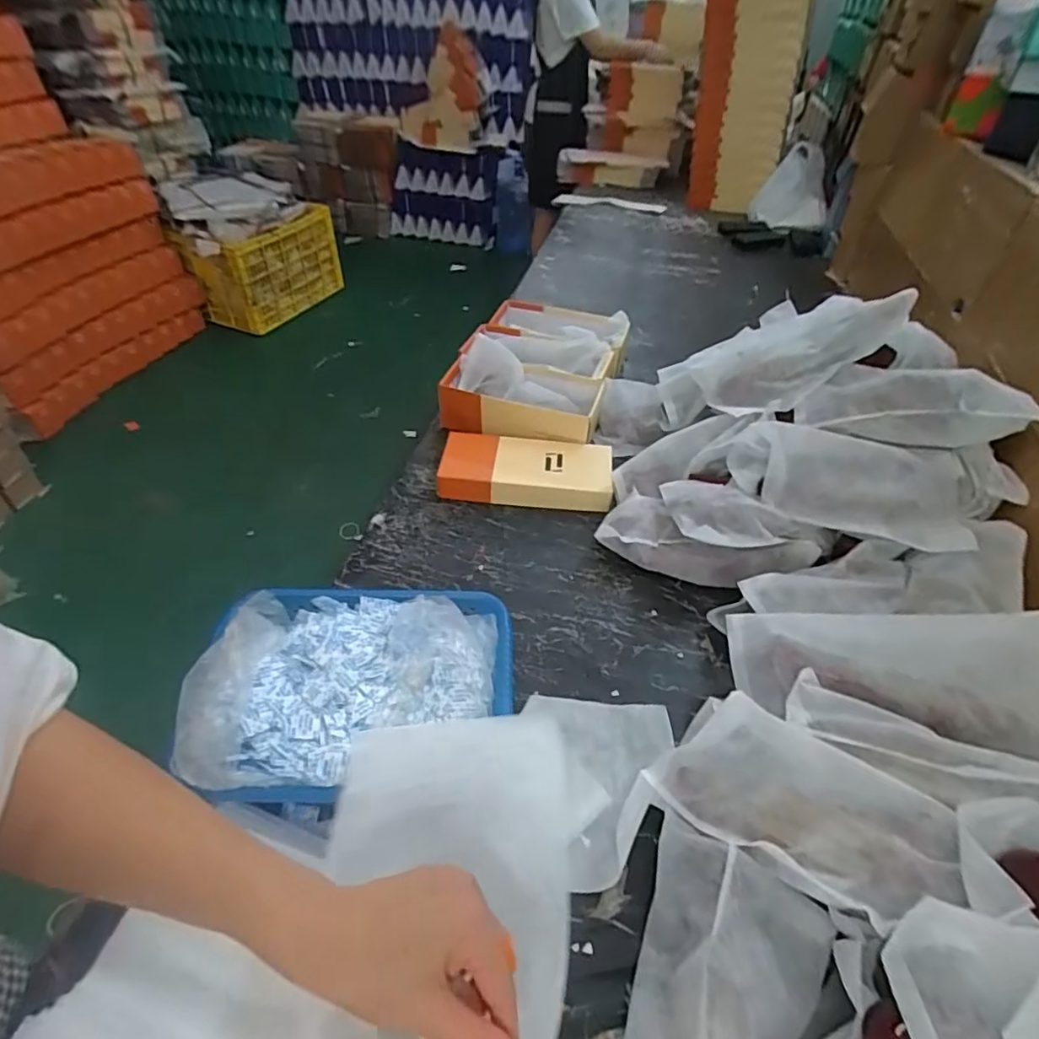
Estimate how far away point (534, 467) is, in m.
0.928
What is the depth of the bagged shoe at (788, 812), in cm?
54.3
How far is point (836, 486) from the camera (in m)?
0.755
